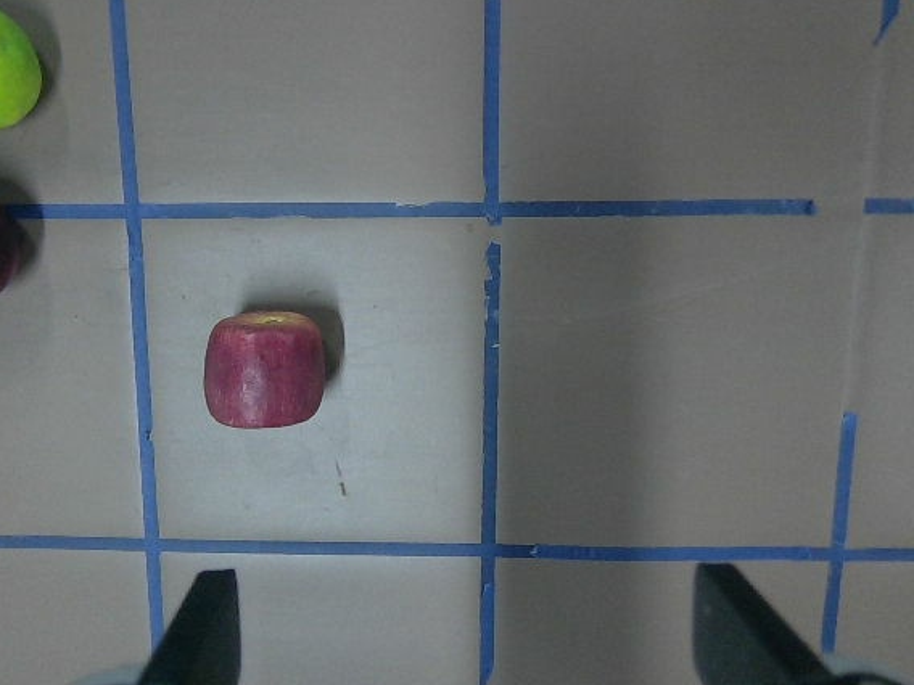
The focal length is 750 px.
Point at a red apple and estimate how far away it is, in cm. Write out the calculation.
Pixel: (264, 356)
Edges: (205, 370), (324, 370)
Apparent span = 324 - 205 = 119 px
Actual span ≈ 7.1 cm
Depth = focal length * actual span / apparent span = 750 * 7.1 / 119 = 44.7 cm
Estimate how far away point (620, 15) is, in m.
0.46
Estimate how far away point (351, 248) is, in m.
0.49
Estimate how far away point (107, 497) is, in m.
0.53
